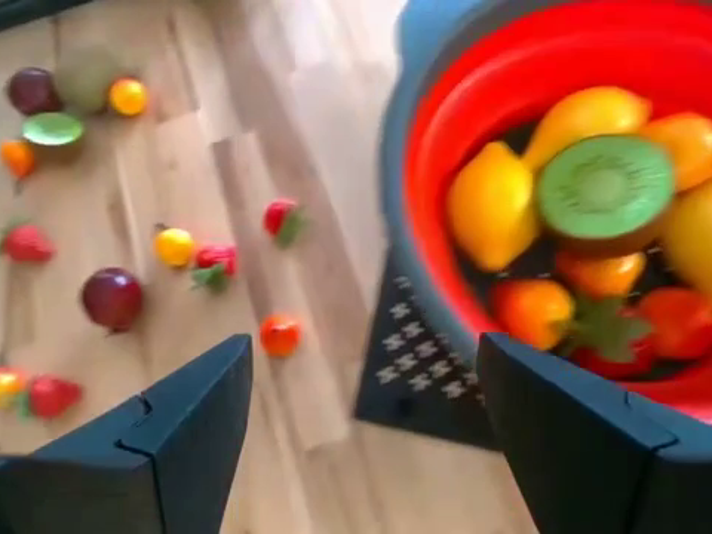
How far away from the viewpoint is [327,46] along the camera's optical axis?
0.460 meters

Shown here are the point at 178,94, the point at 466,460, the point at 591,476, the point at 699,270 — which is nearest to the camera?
the point at 591,476

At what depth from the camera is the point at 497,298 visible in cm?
21.6

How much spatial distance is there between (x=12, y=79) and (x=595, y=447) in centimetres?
53.2

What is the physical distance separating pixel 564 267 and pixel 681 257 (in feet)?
0.149

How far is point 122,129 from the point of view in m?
0.444

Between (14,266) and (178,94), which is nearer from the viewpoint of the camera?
(14,266)

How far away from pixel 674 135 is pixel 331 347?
0.253 m

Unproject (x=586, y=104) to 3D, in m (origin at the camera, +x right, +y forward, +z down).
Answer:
(0.104, 0.222, -0.073)

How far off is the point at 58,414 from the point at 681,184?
1.404ft

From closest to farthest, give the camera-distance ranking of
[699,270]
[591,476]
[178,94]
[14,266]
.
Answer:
[591,476] → [699,270] → [14,266] → [178,94]

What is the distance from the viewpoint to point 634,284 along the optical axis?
0.702ft

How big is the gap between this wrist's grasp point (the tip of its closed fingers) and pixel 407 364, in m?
0.127

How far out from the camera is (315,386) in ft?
1.194

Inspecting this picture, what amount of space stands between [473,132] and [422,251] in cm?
9.0

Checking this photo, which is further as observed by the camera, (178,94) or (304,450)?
(178,94)

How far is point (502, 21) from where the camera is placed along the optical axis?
0.205 metres

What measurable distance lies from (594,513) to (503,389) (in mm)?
28

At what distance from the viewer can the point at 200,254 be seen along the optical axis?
37.3cm

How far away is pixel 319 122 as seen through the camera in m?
0.435

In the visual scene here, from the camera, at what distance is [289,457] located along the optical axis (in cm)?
34.9

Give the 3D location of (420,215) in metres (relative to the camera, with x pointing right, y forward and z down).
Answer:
(0.025, 0.188, -0.020)

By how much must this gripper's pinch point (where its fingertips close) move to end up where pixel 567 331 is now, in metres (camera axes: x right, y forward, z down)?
(0.085, 0.099, 0.009)

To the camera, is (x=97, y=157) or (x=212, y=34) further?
(x=212, y=34)

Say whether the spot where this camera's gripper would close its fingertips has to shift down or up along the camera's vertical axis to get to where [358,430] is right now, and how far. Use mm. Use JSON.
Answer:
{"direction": "down", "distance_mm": 102}

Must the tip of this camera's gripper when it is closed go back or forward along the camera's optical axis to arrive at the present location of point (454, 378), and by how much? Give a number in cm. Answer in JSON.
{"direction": "forward", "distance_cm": 11.9}

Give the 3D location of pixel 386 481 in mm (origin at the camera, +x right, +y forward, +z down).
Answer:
(21, 342, 152)
